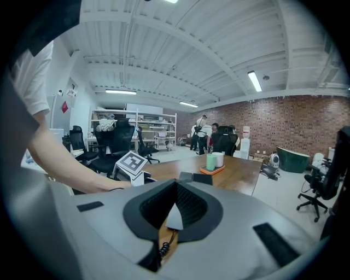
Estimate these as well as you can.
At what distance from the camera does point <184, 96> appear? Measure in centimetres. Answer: 424
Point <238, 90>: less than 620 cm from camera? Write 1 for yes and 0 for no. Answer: 1
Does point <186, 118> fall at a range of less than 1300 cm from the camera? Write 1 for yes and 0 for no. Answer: 1
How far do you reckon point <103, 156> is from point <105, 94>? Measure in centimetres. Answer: 366
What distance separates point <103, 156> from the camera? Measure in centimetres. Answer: 138
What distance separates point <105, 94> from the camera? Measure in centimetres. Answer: 312
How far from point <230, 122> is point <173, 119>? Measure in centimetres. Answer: 323
